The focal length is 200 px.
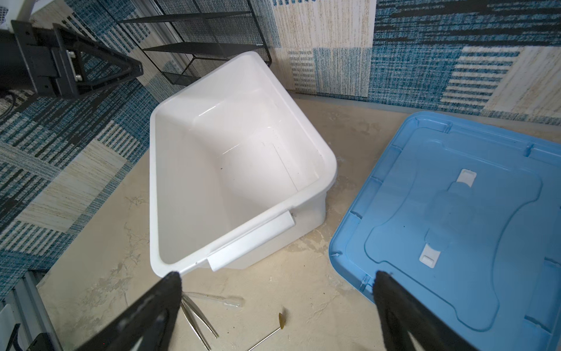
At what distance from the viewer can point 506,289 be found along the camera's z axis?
0.802 ft

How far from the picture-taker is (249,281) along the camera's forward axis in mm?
348

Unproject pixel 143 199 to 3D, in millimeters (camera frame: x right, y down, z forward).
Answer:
(-363, 67, 533)

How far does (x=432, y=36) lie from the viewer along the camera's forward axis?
0.331 meters

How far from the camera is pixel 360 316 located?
0.280 meters

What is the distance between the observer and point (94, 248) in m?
0.502

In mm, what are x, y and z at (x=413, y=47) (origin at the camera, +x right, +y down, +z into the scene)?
(246, -212, 356)

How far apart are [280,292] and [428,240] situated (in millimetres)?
239

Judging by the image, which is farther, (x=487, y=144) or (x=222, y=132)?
(x=222, y=132)

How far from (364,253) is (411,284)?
6.6 centimetres

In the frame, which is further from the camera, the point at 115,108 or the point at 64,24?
the point at 115,108

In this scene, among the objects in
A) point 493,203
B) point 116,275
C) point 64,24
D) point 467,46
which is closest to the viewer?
point 493,203

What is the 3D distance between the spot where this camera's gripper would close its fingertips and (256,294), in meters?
0.282

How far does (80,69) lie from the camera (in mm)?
215

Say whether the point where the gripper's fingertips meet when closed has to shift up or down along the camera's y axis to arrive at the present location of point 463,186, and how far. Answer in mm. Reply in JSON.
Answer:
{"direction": "up", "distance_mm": 31}

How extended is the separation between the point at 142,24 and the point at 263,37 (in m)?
0.433

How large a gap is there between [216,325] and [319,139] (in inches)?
12.97

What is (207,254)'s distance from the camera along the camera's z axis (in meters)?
0.208

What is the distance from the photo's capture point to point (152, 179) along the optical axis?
293 mm

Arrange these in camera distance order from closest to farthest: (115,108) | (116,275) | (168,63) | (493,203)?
(493,203), (116,275), (115,108), (168,63)

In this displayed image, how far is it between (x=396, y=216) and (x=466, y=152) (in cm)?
16.1

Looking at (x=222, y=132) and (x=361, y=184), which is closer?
(x=361, y=184)

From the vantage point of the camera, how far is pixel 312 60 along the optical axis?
0.476 metres

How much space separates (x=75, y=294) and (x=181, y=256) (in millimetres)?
432

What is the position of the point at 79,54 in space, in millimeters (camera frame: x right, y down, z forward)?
(-213, -119, 212)

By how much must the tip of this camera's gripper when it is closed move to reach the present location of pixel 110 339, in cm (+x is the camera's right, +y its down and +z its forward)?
(-4.9, -0.4, -3.5)

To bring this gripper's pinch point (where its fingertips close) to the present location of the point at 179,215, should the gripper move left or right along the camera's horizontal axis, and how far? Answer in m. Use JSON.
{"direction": "left", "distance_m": 0.144}
